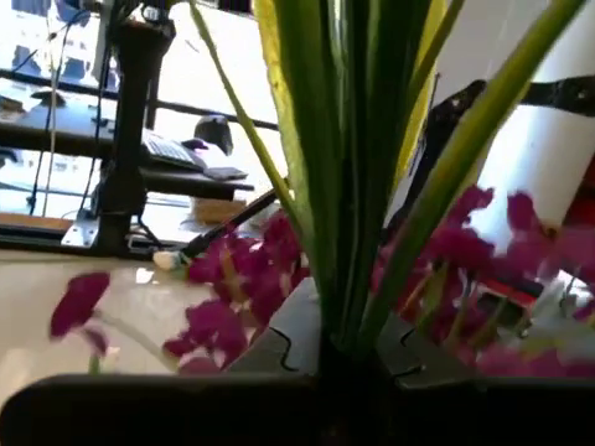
Is point (291,79) or point (40,338) the nearer one?
Answer:
Point (291,79) is closer to the camera.
From where this photo was taken, how far away is point (304,166), in mm?
Answer:
Point (304,166) sits about 77 mm away.
Point (278,317) is less than 190 mm from camera, true?
Answer:
yes
Camera distance of point (376,67), in mm?
Answer:
Maybe 69 mm.
Determine the distance from point (291,79) to point (278,317). In mm, please.
Answer:
Straight line: 46 mm.
